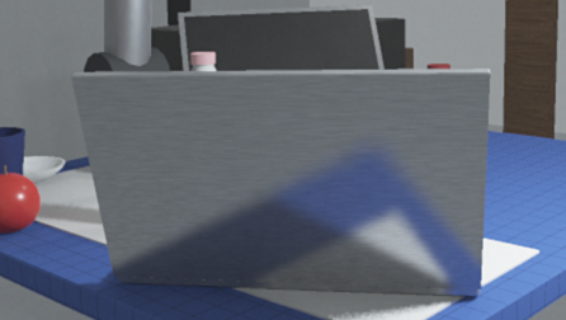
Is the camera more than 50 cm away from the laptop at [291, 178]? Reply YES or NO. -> YES
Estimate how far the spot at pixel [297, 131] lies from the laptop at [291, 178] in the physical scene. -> Around 4.3 cm, point to point.
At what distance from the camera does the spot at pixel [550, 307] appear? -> It's 281.3 cm away.
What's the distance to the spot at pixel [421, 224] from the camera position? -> Roughly 67.2 cm.
